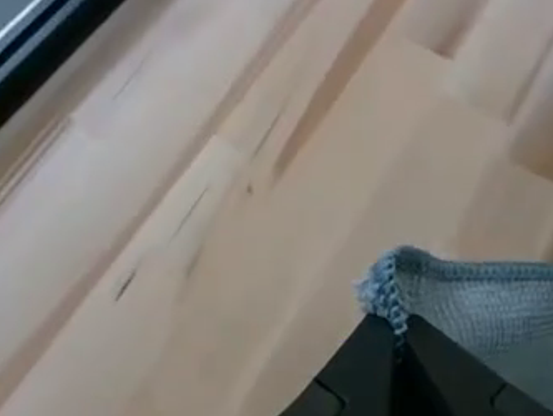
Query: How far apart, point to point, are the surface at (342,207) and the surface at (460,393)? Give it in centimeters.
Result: Approx. 20.2 centimeters.
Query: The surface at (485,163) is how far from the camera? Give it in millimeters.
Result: Approx. 271 millimeters.
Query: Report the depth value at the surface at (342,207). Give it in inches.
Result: Approx. 10.5 inches.
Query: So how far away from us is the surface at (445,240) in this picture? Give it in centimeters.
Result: Approx. 25.5 centimeters.
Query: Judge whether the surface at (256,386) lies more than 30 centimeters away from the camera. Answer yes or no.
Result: No.
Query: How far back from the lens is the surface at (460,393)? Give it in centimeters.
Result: Approx. 6.6 centimeters.
